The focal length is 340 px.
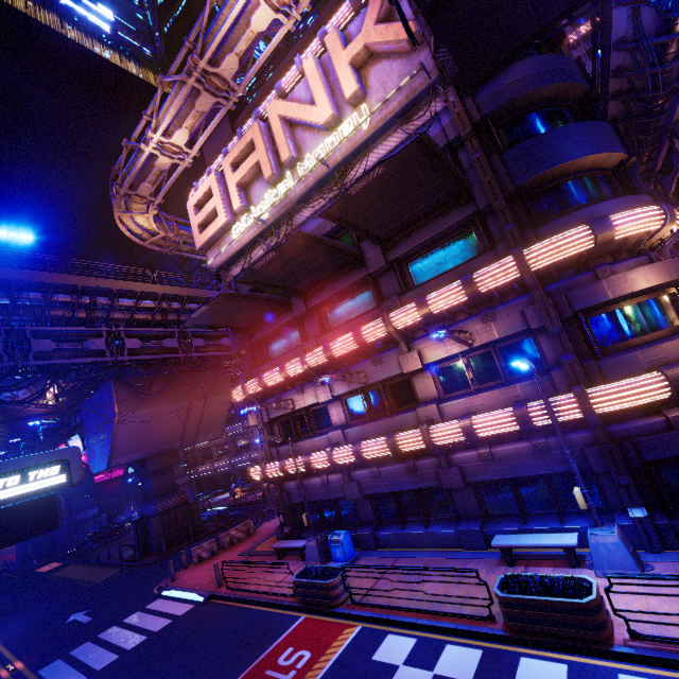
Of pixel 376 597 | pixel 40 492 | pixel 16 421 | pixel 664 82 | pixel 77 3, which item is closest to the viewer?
pixel 40 492

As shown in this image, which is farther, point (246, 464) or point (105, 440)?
point (246, 464)

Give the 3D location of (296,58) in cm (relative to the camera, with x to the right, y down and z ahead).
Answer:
(-211, -1379, 1669)

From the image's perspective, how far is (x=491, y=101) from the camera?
1218 cm

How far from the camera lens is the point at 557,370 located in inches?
429

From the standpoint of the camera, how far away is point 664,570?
8.73m

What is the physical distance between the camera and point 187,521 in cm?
2886

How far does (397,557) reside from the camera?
45.4ft

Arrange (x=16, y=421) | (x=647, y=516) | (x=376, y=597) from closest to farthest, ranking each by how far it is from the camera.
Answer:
(x=647, y=516) < (x=376, y=597) < (x=16, y=421)

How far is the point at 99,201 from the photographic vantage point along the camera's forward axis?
77375 millimetres

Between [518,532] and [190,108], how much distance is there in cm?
2525

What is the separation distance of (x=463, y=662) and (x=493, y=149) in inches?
612

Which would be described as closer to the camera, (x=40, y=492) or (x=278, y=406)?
(x=40, y=492)

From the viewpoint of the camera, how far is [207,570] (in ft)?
63.4

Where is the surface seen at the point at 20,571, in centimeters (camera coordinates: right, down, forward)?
(-3533, 2569, 3762)

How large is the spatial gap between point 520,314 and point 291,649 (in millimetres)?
12982

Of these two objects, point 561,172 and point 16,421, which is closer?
point 561,172

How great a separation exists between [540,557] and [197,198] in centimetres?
2370

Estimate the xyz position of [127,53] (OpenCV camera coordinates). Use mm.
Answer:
(-42667, -57637, 68438)

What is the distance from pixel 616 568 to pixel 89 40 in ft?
318

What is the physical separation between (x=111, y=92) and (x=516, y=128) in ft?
252

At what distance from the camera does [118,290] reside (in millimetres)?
23203

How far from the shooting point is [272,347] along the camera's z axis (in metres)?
20.4
